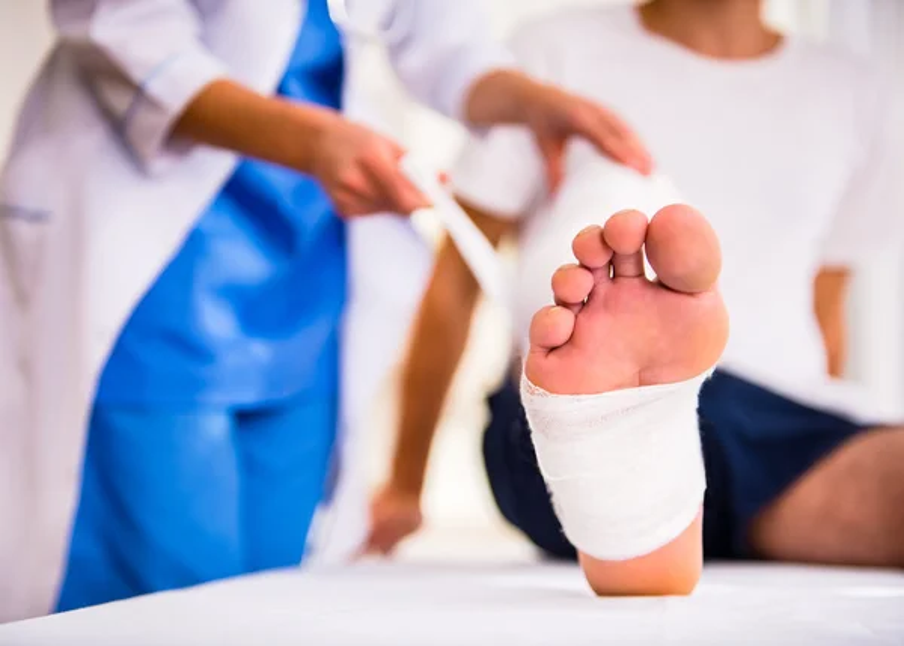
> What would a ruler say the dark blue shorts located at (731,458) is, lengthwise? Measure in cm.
Roughly 46.6 centimeters.
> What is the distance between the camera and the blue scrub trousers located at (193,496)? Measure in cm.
Roughly 173.6 centimeters.
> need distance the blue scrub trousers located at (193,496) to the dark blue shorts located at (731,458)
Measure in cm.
~64.7 centimeters
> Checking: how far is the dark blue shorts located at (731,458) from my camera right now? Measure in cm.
Roughly 174.9 centimeters from the viewpoint.
